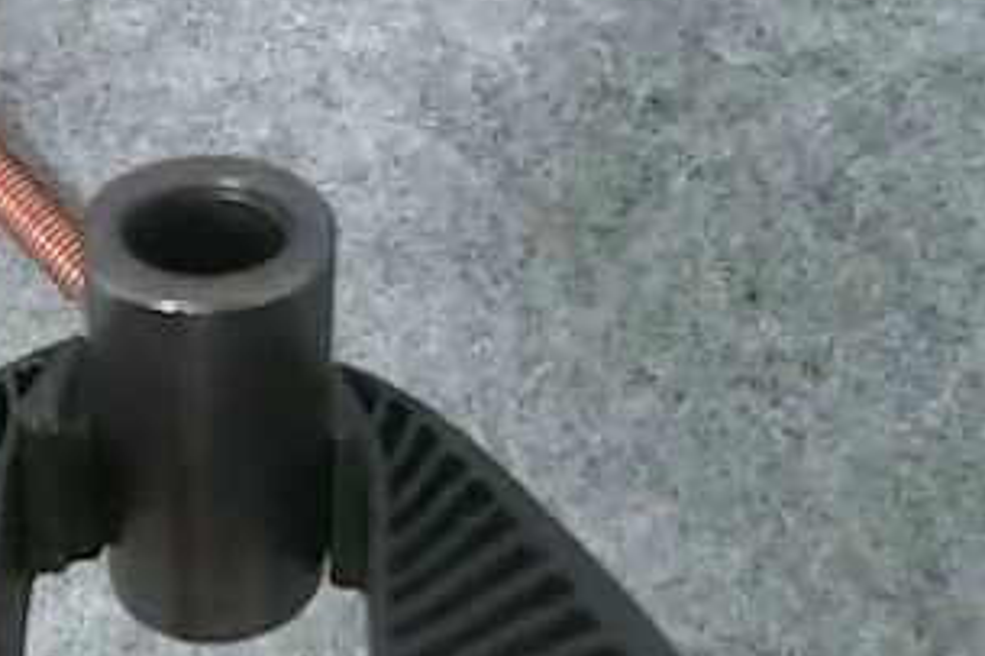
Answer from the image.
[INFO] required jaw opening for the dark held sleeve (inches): 0.8
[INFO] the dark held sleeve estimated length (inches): 1.6
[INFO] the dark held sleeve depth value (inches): 4.3
